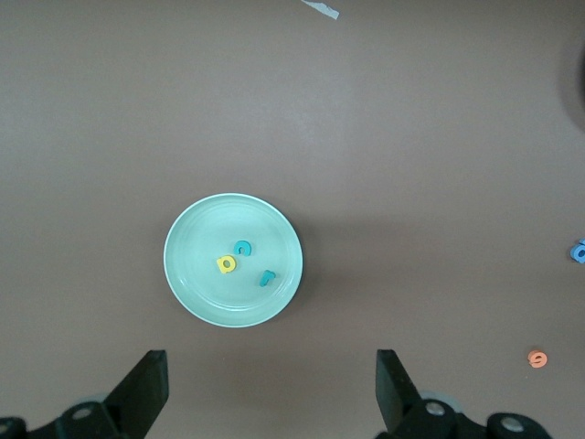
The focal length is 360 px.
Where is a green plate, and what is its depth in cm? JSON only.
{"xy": [232, 299], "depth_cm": 53.1}
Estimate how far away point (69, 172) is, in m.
0.506
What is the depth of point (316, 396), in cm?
56.4
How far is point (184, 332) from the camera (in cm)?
54.7
